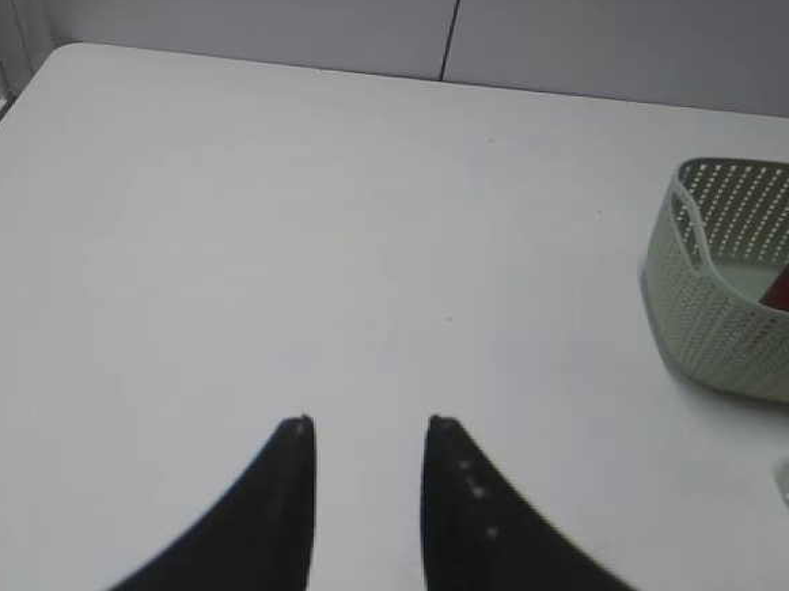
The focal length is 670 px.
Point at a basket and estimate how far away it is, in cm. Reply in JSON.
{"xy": [701, 324], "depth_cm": 36.7}
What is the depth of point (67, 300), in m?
0.425
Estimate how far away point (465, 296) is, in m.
0.442
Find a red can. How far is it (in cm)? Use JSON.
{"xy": [776, 290], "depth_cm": 39.5}
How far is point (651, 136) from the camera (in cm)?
59.1
